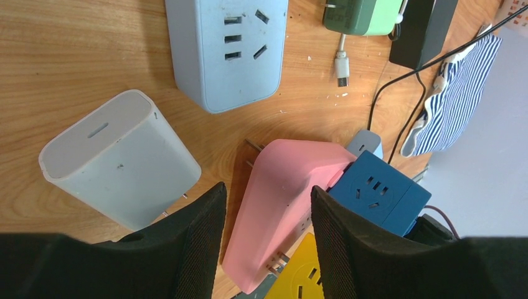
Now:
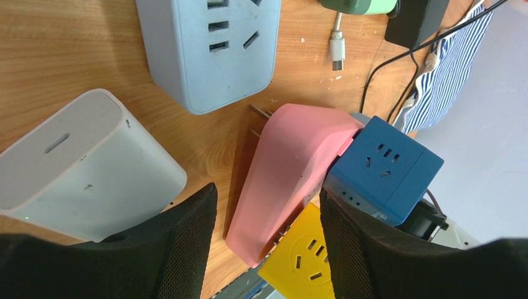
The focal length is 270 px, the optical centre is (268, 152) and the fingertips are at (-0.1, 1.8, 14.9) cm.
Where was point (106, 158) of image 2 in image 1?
[136, 143]
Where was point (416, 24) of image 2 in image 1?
[418, 46]
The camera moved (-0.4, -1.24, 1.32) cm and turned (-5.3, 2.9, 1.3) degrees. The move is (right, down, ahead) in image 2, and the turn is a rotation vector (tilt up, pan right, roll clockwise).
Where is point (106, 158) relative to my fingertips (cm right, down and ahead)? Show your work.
Match in image 1: (136, 143)
Lens distortion: small
Corrected for the turn = (136, 143) rotated by (5.3, -2.9, -1.3) degrees = (117, 121)
Parallax in y = 121 − 158 = -37 px
Pixels from centre = 121 − 152 = -31 px
Depth = (focal length × move down − pixels from centre × move ahead) ÷ parallax = (270 × (-1.24) − (-31) × 1.32) ÷ (-37) = (-334.8 − (-40.92)) ÷ (-37) = -293.88 ÷ (-37) = 7.9 cm
Right of the camera = (x − centre x) × depth ÷ focal length = (106 − 268) × 7.9 ÷ 270 = -4.7 cm
Down from the camera = (y − centre y) × depth ÷ focal length = (158 − 152) × 7.9 ÷ 270 = 0.2 cm
From the fingertips = (right, down, depth) − fingertips = (-4.7, 0.2, 7.9) − (-0.1, 1.8, 14.9) = (-4.6, -1.6, -7.0) cm
Between the fingers? no
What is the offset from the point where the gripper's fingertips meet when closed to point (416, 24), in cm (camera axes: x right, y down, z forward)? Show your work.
Match in image 1: (418, 46)
Lens distortion: small, but the parallax is too slight for a reliable depth
Estimated depth ≈ 22.0 cm
Right of the camera ≈ 12.3 cm
Down from the camera ≈ -10.6 cm
From the fingertips = (right, down, depth) − fingertips = (12.3, -10.6, 22.0) − (-0.1, 1.8, 14.9) = (12.4, -12.4, 7.1) cm
Between the fingers? no
